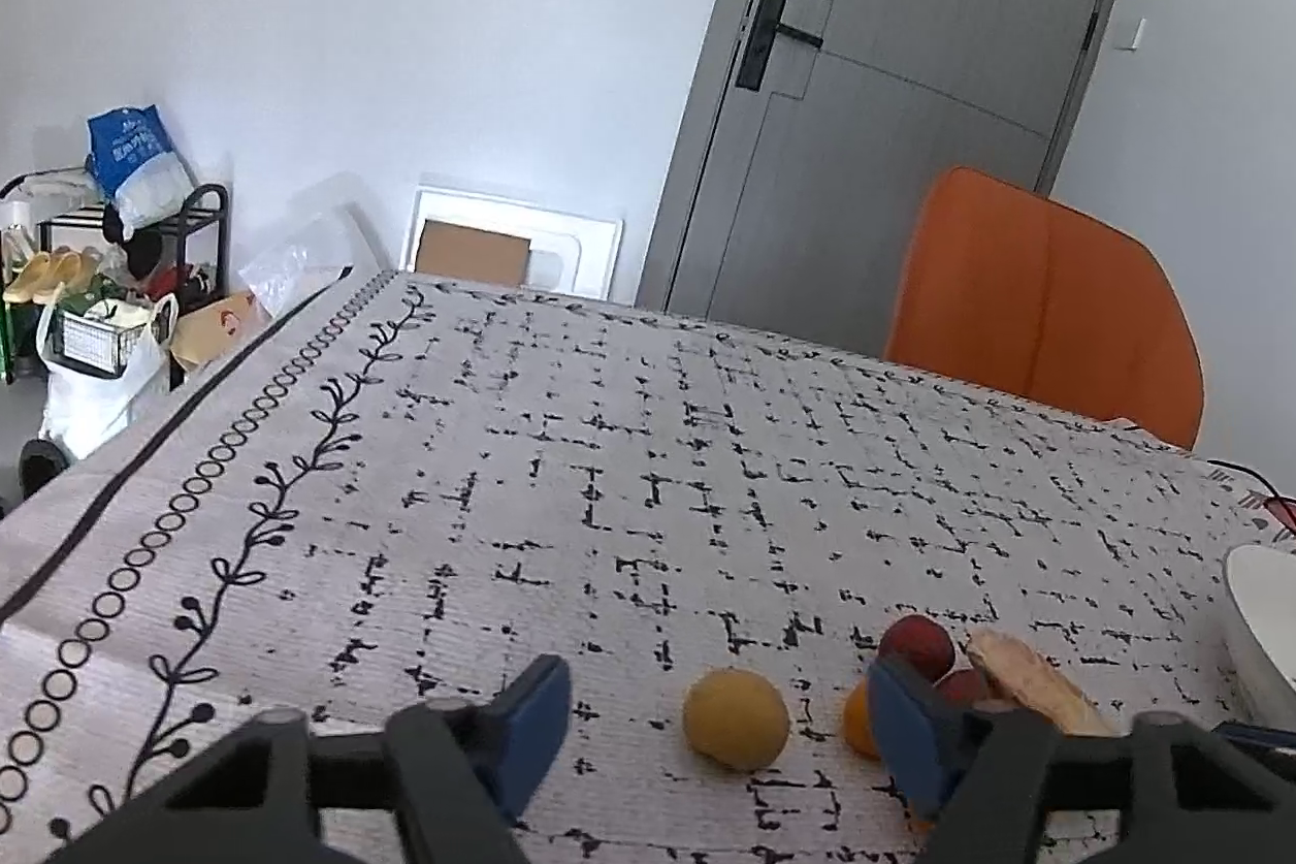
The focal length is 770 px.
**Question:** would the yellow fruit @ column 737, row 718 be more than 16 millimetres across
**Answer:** yes

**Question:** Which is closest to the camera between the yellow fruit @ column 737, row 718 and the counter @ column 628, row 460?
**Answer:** the yellow fruit

